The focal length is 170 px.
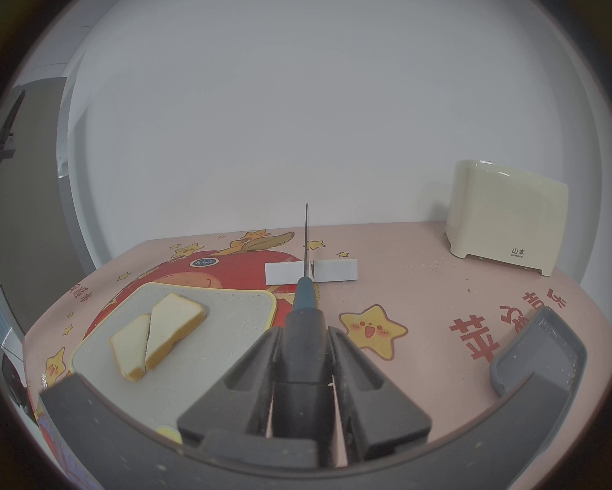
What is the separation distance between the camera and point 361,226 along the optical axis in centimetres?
39.4

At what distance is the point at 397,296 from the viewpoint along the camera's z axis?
0.17m

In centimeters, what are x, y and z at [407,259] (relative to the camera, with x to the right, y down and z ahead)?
(16.5, 2.2, 23.9)

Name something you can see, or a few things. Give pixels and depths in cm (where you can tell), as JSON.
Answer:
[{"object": "grey cutting board", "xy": [217, 345], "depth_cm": 12.7}, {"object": "cream toaster", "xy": [507, 216]}, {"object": "white holder", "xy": [332, 270], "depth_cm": 20.4}, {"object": "grey plate", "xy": [540, 352]}, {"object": "knife", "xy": [306, 295]}]

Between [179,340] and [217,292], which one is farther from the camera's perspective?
[217,292]

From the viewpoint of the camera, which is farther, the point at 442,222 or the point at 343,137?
the point at 442,222

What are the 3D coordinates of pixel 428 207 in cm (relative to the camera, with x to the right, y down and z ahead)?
(33.3, -10.2, 37.4)

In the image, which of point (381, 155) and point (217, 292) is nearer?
point (217, 292)

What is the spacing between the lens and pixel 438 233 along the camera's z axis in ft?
1.02

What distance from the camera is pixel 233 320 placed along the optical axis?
0.15 meters

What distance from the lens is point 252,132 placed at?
345mm

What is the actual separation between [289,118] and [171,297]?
418mm

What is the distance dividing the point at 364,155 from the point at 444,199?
25.7 centimetres

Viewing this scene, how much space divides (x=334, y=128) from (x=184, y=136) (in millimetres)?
411

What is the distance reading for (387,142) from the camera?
0.33 meters

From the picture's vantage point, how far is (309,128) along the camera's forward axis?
0.33m

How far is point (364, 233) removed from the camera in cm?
35.4

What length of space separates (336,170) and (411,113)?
0.24 metres
